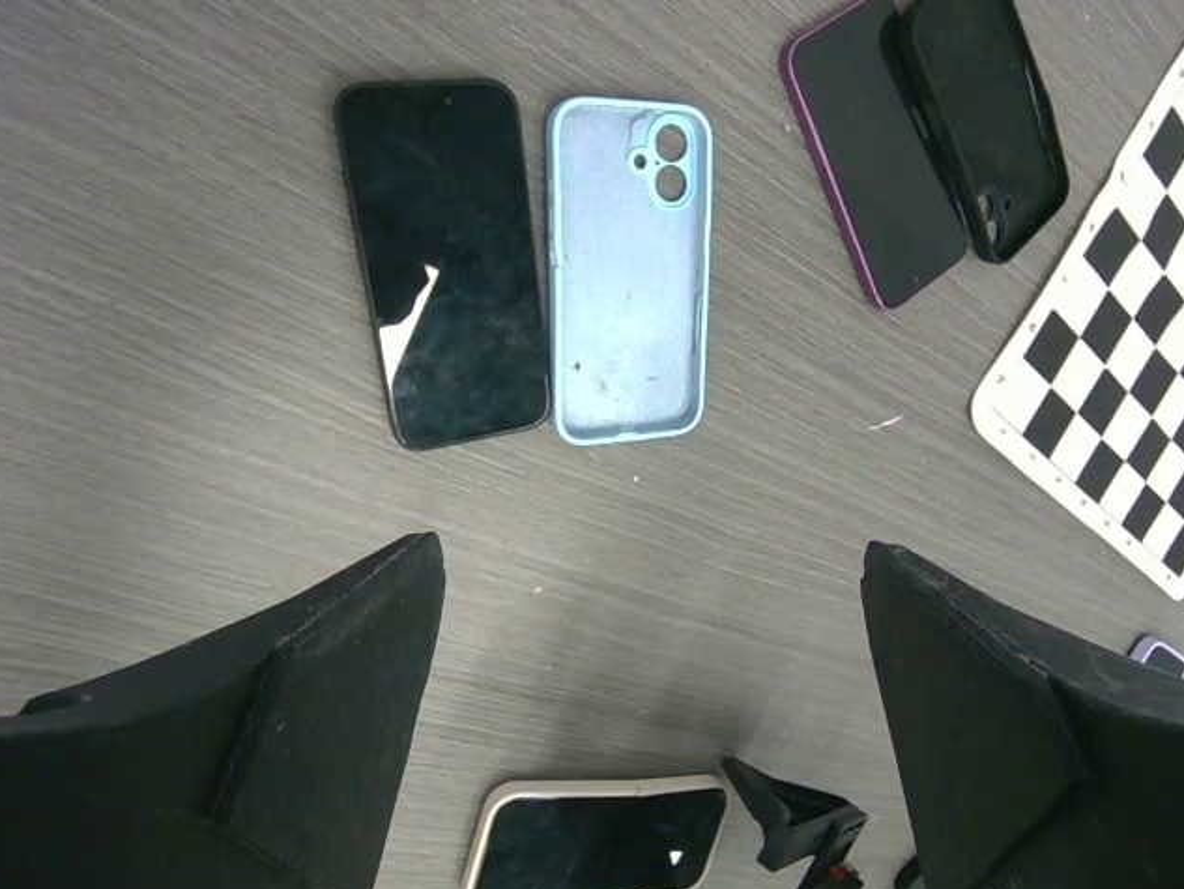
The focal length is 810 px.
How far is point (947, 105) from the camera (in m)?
0.420
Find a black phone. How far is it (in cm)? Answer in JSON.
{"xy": [848, 83], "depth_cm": 39.3}
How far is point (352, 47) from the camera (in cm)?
30.3
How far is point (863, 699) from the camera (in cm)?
52.9
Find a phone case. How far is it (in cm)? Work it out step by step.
Location: (627, 234)
Endpoints: (630, 102), (630, 440)
Size in the image = 440 − 102 = 338 px
Physical size ≈ 15.4 cm
Depth = focal length × physical size ÷ size in the image = 810 × 15.4 ÷ 338 = 36.9 cm
